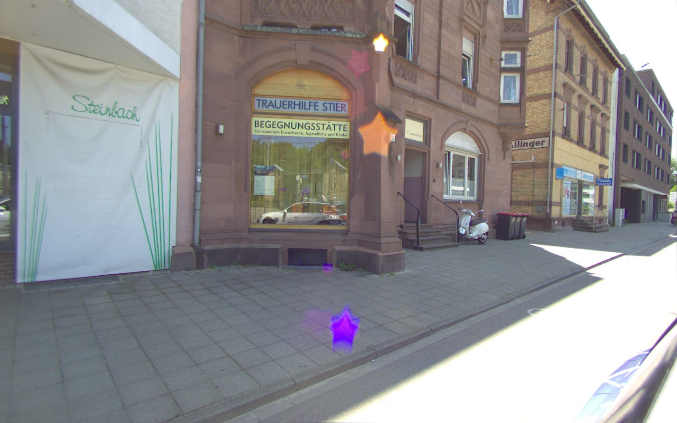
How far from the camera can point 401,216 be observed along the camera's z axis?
1042 cm

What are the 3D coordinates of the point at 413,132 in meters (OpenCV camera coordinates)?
(2.51, -2.27, 11.02)

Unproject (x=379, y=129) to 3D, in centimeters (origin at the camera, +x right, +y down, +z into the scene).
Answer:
(91, -147, 690)

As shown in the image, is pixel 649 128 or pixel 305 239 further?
pixel 649 128

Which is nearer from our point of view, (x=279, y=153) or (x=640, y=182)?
(x=279, y=153)

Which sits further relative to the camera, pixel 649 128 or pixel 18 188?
pixel 649 128

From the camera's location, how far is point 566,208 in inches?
804

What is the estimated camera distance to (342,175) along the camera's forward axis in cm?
770

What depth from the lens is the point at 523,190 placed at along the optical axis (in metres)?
20.7

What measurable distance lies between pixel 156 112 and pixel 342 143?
12.3 feet

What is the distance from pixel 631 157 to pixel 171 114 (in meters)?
40.3

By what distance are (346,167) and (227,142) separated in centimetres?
257

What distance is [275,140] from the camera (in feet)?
25.5

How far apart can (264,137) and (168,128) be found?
2.10 metres

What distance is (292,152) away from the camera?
780 centimetres

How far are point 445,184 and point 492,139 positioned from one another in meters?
3.39

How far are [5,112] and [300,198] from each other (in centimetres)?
495

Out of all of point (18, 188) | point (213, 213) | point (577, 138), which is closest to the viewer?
point (18, 188)

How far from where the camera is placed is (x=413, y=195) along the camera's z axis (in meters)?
11.8

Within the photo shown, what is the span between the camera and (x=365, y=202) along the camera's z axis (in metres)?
7.19

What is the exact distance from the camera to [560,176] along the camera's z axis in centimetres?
1965

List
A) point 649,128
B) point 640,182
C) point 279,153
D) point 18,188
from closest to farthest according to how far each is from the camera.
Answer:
point 18,188, point 279,153, point 640,182, point 649,128

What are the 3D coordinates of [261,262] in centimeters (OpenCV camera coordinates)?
(-143, 104, 690)
